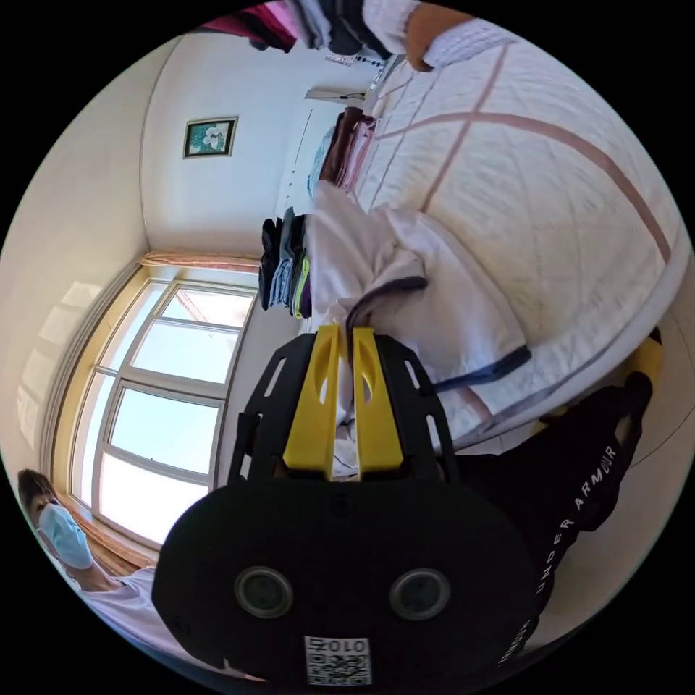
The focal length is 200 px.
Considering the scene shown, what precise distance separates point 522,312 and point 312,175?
200.2cm

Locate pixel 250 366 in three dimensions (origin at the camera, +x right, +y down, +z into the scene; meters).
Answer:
(-0.773, 0.100, 1.513)

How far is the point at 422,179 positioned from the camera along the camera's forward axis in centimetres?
14.8

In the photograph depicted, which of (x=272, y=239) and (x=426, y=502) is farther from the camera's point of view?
(x=272, y=239)

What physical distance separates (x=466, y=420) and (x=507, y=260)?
0.420ft

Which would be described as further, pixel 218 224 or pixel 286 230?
pixel 218 224

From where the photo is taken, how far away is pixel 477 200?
9.4 cm

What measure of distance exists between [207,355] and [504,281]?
6.918 ft

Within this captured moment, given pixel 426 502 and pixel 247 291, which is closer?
pixel 426 502

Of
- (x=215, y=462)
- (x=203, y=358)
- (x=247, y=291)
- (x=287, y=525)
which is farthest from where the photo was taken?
(x=247, y=291)

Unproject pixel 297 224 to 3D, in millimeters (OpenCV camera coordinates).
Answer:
(-194, -511, 696)

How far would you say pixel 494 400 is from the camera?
0.126 m

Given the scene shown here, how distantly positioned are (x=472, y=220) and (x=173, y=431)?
78.88 inches

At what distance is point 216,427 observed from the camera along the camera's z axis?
1.276 m

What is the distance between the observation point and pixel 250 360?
5.069ft

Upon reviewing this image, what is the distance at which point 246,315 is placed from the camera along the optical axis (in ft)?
6.391

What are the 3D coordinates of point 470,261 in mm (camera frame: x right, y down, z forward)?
(77, -57, 105)

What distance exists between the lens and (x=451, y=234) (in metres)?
0.120

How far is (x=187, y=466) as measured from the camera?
1132mm

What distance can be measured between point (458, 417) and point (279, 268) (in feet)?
2.322

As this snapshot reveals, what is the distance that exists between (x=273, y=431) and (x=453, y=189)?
0.632 ft

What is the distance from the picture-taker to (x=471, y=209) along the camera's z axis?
0.328ft

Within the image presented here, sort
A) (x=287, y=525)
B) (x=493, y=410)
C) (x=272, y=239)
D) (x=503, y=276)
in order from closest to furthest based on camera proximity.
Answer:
1. (x=287, y=525)
2. (x=503, y=276)
3. (x=493, y=410)
4. (x=272, y=239)
